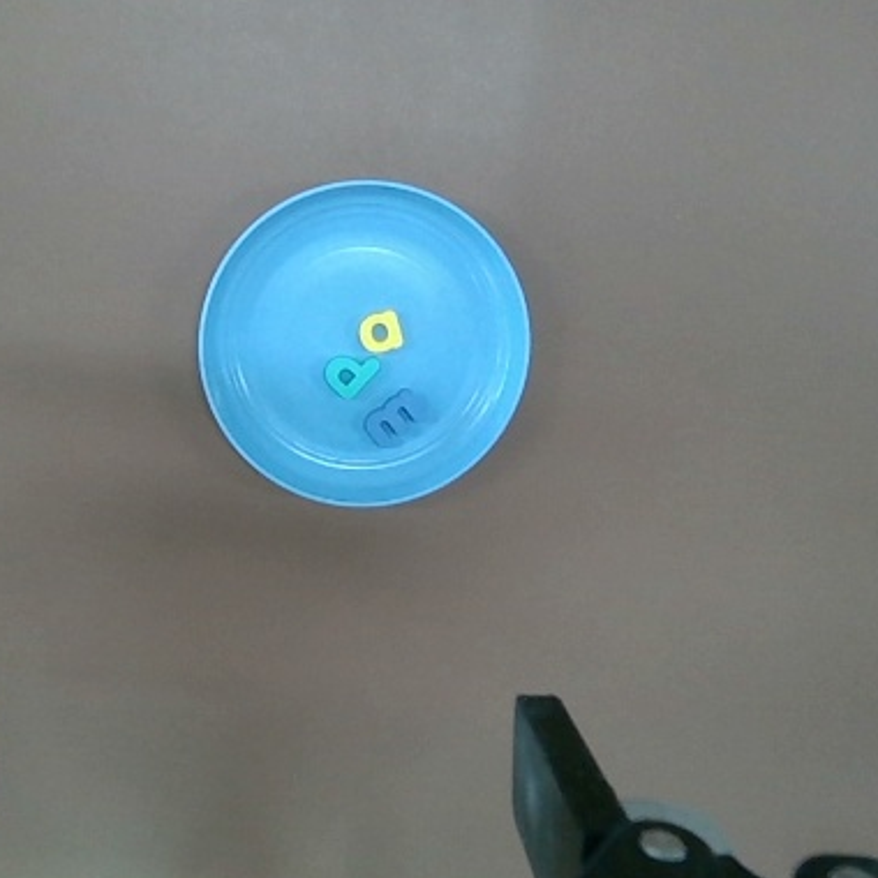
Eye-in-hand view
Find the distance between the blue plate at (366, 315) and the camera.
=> 0.546 meters
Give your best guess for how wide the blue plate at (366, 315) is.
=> 0.197 meters
